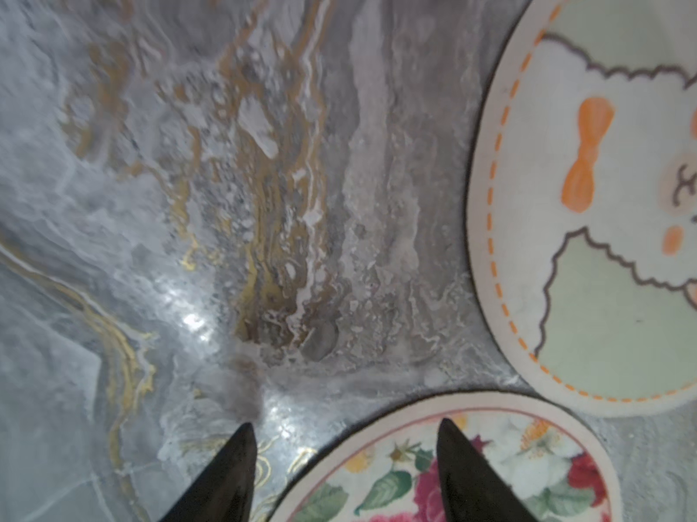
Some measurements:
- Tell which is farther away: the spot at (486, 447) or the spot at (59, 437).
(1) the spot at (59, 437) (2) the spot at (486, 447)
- (2) the spot at (486, 447)
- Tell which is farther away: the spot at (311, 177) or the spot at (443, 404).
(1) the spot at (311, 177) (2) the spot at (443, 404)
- (2) the spot at (443, 404)
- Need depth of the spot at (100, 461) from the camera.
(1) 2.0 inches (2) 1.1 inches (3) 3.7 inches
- (3) 3.7 inches
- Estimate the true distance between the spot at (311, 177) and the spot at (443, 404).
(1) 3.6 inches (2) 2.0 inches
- (1) 3.6 inches
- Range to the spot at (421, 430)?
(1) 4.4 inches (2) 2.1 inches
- (1) 4.4 inches
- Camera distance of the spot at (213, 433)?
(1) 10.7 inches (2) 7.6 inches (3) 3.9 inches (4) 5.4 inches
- (3) 3.9 inches
